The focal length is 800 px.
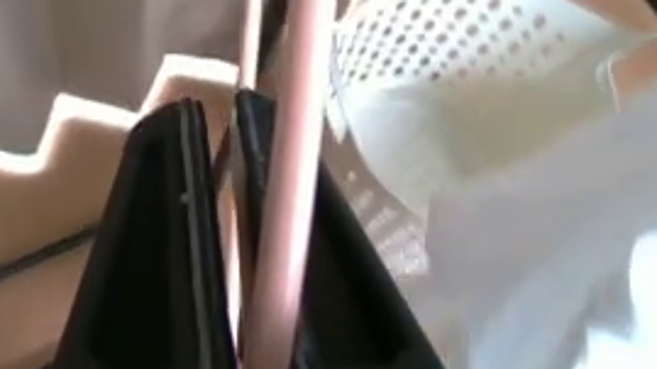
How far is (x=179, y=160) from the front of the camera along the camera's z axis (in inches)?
4.72

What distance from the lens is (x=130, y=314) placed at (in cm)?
9.3

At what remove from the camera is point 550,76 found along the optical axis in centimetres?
127.0

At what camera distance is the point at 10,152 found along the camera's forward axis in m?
1.184

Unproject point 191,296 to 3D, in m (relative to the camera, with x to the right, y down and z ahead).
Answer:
(-0.017, 0.013, 0.096)

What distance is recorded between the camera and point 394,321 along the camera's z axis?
9.6 centimetres

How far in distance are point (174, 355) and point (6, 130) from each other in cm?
110.8

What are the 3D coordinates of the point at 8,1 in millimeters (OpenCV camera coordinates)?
(-351, -204, 833)

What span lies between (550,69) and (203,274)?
1225 mm

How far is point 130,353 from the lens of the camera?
0.289 feet

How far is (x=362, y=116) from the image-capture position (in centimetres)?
138.1

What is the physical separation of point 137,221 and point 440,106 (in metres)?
1.319

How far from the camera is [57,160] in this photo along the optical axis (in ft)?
4.080

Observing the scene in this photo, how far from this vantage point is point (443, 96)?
139.5cm

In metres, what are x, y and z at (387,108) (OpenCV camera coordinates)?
(0.089, -0.128, 1.385)
